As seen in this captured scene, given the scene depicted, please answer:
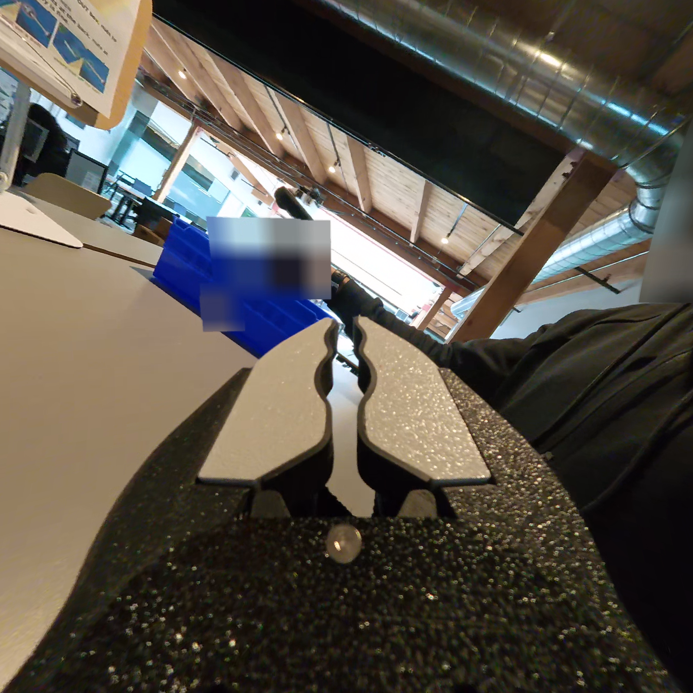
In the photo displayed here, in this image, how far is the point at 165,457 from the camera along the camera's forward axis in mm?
68

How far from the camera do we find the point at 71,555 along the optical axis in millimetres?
113

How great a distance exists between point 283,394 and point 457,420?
50 millimetres

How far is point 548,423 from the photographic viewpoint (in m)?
0.312

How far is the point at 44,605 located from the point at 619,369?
0.423m

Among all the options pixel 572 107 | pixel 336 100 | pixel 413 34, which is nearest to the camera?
pixel 572 107

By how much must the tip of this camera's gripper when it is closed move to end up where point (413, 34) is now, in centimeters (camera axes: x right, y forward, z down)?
(34.5, 135.3, -159.9)

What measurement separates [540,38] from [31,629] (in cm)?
219.5

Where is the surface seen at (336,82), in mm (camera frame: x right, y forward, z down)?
(-75, 2187, -1989)

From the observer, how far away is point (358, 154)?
4502 mm

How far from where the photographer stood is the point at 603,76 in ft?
4.261

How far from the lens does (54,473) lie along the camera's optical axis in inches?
5.31

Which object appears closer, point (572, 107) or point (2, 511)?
point (2, 511)

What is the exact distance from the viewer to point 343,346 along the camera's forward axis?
2.711 metres

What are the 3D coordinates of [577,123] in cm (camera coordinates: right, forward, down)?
(111.3, 140.0, -107.3)

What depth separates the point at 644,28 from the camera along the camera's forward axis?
4.776 ft

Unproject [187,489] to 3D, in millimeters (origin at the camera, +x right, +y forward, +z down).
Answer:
(-34, 62, 30)

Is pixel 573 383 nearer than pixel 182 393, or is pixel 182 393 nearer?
pixel 182 393

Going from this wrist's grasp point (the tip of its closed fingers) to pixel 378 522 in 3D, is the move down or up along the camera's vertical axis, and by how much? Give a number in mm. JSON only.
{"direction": "down", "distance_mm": 42}

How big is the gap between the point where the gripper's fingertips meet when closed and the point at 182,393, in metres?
0.181

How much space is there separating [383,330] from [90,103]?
57.6 cm

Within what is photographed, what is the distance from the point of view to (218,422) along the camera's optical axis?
0.077 metres

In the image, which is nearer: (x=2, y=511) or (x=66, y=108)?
(x=2, y=511)

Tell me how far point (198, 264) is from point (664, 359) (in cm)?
57.2

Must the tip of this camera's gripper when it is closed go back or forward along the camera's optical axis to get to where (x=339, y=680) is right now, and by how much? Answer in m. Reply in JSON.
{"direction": "back", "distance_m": 0.107}

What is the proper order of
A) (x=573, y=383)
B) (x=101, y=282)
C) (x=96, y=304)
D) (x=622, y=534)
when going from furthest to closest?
(x=101, y=282), (x=573, y=383), (x=96, y=304), (x=622, y=534)

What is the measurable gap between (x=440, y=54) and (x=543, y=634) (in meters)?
2.176
